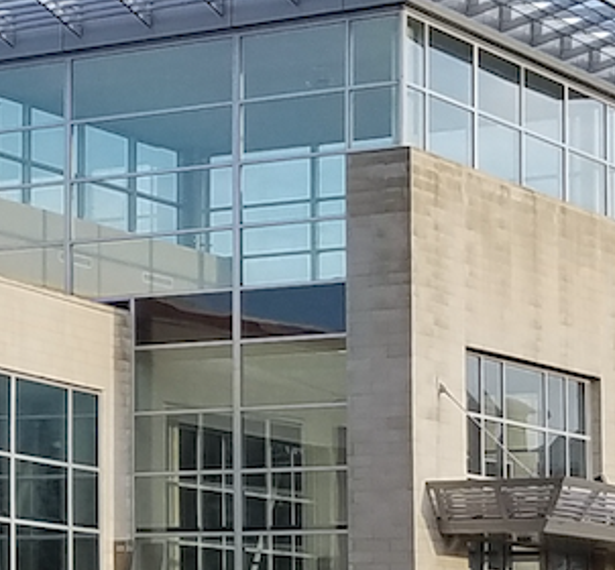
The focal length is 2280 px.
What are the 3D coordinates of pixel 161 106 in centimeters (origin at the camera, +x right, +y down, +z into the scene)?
(-253, -309, 3987)

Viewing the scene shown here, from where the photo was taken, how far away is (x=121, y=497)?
126ft

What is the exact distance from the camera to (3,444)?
35.7 m

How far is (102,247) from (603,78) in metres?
10.2

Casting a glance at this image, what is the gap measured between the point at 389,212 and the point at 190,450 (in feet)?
17.4

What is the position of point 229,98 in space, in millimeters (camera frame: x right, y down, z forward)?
(-1339, -3190, 39259)

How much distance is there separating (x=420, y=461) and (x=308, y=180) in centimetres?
524

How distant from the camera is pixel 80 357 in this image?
123 feet

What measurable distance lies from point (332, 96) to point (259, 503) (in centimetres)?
695

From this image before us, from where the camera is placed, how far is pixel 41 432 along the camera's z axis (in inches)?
1447

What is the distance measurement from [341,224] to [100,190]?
14.9ft

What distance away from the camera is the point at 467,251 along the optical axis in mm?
38579

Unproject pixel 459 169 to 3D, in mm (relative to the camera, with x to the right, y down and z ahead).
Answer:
(2567, -1947, 38536)

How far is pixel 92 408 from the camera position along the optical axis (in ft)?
124

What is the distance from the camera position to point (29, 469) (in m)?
36.3

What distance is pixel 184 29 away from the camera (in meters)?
39.7

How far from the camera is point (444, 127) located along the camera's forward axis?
3898cm

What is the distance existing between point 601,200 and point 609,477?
540 cm
